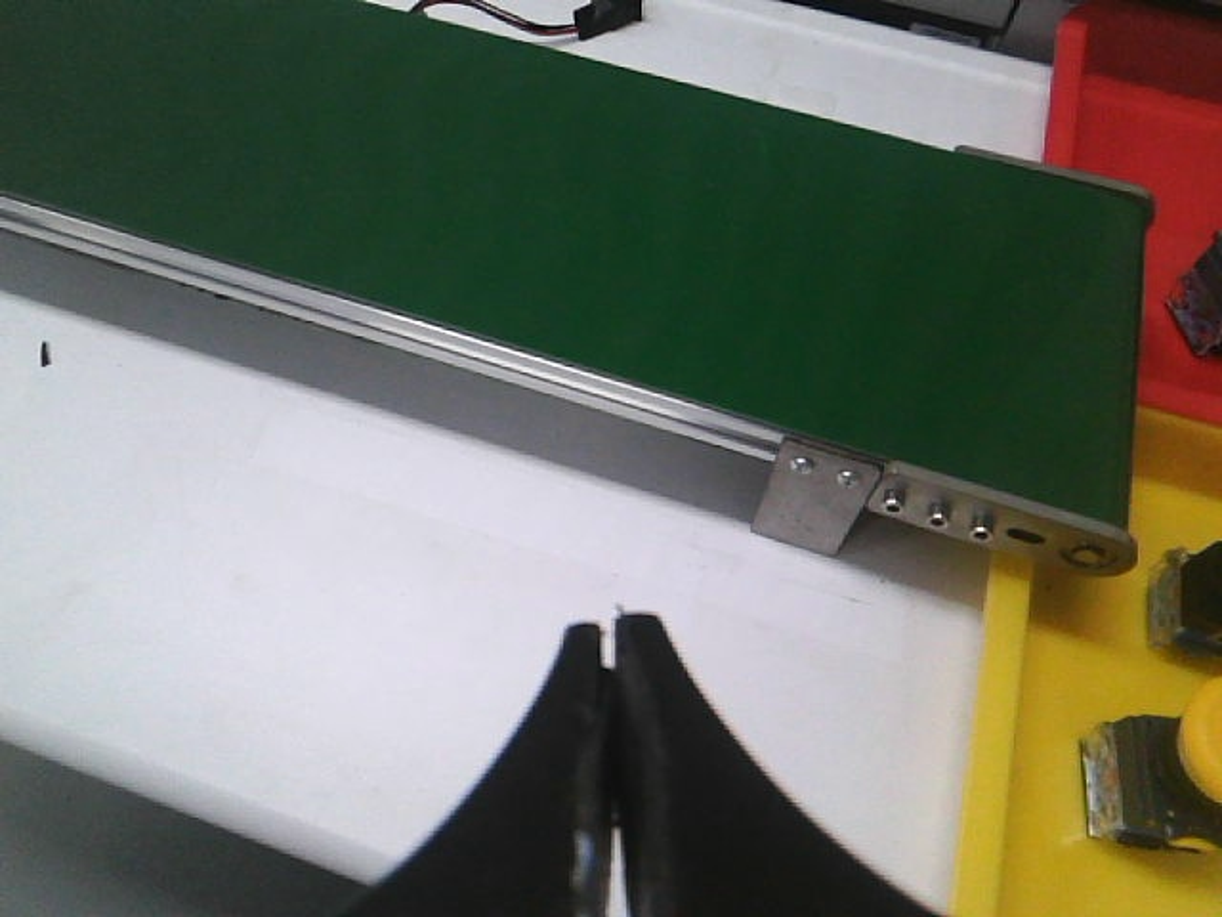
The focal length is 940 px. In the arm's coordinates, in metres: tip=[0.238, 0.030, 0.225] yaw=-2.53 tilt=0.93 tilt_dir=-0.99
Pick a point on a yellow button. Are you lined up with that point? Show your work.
Yellow button: pixel (1203, 717)
Spot straight below the gripper: (596, 911)
Error right in the image ≈ 0.164 m
Error up in the image ≈ 0.039 m
Image right, in the arm's axes = (cos(yaw), sin(yaw)) = (cos(-2.53), sin(-2.53)) = (-0.819, -0.574)
Image up, in the arm's axes = (-sin(yaw), cos(yaw)) = (0.574, -0.819)
Move = error right × image right + error up × image up = 0.164 × (-0.819, -0.574) + 0.039 × (0.574, -0.819) = (-0.112, -0.126) m
Goal = tip + move = (0.238, 0.030) + (-0.112, -0.126) = (0.126, -0.096) m
Distance to move = √((-0.112)² + (-0.126)²) = 0.169 m
Lined up (within 0.02 m)? 0.169 ≥ 0.02, so no
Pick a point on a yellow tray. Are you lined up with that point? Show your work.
Yellow tray: pixel (1066, 663)
Spot straight below the gripper: (596, 911)
Error right in the image ≈ 0.170 m
Error up in the image ≈ 0.080 m
Image right, in the arm's axes = (cos(yaw), sin(yaw)) = (cos(-2.53), sin(-2.53)) = (-0.819, -0.574)
Image up, in the arm's axes = (-sin(yaw), cos(yaw)) = (0.574, -0.819)
Move = error right × image right + error up × image up = 0.170 × (-0.819, -0.574) + 0.080 × (0.574, -0.819) = (-0.093, -0.163) m
Goal = tip + move = (0.238, 0.030) + (-0.093, -0.163) = (0.145, -0.133) m
Distance to move = √((-0.093)² + (-0.163)²) = 0.188 m
Lined up (within 0.02 m)? 0.188 ≥ 0.02, so no
